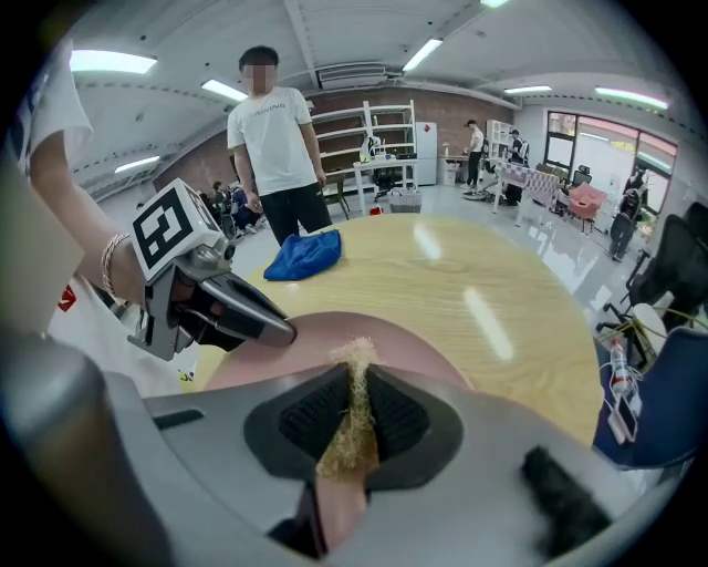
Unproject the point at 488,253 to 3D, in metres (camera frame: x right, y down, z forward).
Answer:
(0.233, -0.055, 0.250)

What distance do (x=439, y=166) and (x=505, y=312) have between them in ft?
16.588

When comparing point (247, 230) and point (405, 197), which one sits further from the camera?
point (247, 230)

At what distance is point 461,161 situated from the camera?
3.496 m

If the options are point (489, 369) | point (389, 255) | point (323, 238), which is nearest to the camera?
point (489, 369)

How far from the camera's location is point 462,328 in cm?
16.5

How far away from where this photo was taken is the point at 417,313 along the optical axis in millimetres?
191

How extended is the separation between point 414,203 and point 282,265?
6.432 feet

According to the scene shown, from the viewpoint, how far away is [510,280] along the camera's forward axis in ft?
0.644

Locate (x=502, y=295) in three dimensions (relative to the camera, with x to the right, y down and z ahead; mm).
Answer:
(196, 15, 183)

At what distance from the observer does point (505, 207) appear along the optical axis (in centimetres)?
232.0

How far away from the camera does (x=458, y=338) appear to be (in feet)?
0.518

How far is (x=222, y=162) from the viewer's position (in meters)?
3.243

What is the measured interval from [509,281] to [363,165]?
7.475ft

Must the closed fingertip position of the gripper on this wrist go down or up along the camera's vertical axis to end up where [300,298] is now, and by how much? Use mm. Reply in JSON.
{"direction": "up", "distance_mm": 31}

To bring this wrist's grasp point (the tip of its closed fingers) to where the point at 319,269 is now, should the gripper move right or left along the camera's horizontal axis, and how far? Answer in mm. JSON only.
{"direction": "left", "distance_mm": 58}

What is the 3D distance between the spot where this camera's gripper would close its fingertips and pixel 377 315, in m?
0.100

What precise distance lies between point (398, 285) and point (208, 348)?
311 millimetres

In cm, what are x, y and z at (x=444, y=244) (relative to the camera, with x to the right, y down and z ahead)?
(16.3, -7.5, 28.9)

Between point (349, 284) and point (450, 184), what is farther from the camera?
point (450, 184)

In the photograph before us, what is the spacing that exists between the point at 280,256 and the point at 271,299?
0.112m

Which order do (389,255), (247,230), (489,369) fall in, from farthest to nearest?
(247,230)
(389,255)
(489,369)

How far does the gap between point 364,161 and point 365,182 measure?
5.615 ft

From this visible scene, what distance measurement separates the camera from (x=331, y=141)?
10.808ft

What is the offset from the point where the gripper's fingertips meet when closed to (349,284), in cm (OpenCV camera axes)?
(-0.5, -5.3, 14.4)

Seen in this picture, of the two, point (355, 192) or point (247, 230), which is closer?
point (247, 230)

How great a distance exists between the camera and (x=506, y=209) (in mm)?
2250
